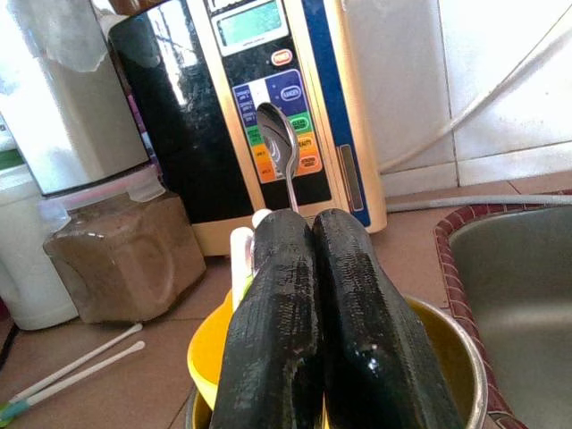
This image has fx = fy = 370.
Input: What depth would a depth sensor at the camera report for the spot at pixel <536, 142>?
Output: Maybe 45 cm.
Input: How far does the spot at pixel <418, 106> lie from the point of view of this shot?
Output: It's about 47 cm away.
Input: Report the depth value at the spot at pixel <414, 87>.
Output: It's roughly 46 cm from the lens.
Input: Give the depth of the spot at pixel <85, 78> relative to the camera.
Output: The spot at pixel <85, 78> sits about 34 cm away.
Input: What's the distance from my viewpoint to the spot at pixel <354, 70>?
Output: The camera is 33 cm from the spot at pixel <354, 70>.
